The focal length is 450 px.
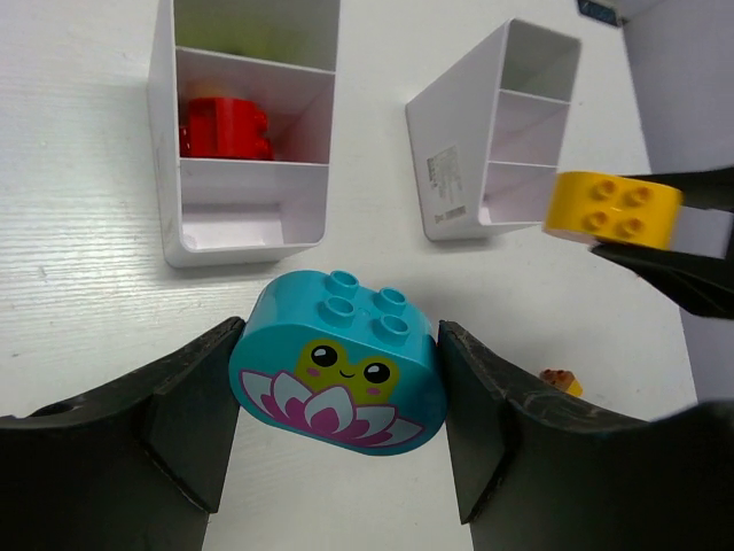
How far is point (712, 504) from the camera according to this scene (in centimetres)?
3.8

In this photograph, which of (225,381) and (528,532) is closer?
(528,532)

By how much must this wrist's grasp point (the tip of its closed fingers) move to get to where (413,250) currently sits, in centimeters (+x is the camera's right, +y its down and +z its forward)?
(5.8, -4.4, 28.1)

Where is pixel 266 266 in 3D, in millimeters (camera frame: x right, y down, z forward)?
(-72, -10, 354)

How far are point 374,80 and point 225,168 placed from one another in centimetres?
23.0

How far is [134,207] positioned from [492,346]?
13.91 inches

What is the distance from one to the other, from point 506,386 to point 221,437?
0.075m

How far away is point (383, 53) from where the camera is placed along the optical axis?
0.443 meters

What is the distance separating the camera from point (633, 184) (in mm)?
229

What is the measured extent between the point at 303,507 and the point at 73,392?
0.603 feet

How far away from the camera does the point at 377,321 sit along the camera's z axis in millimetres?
121

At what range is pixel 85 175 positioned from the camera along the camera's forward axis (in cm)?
29.9

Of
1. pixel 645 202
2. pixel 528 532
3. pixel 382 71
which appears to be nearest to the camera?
pixel 528 532

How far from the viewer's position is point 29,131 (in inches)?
11.25

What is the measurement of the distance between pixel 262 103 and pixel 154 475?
26.0 centimetres

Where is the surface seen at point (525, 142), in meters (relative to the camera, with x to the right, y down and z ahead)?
(0.164, -0.134, 0.439)

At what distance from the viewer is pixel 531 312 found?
0.503 meters

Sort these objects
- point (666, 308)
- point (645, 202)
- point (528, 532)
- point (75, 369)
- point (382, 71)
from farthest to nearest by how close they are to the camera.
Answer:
point (666, 308) → point (382, 71) → point (75, 369) → point (645, 202) → point (528, 532)

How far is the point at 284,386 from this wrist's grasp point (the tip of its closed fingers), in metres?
0.034

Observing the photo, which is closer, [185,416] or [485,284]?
[185,416]

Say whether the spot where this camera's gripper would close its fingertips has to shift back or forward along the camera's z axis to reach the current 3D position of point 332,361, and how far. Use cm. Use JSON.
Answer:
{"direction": "back", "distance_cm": 3.3}

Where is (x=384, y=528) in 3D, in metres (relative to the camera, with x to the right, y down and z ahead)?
(0.022, 0.210, 0.377)

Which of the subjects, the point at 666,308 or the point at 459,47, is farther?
the point at 666,308

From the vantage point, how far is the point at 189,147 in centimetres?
27.0

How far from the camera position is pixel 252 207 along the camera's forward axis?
1.149ft

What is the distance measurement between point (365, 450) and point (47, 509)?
0.087m

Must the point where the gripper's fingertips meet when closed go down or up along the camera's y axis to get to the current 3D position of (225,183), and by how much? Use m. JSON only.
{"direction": "up", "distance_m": 0.079}
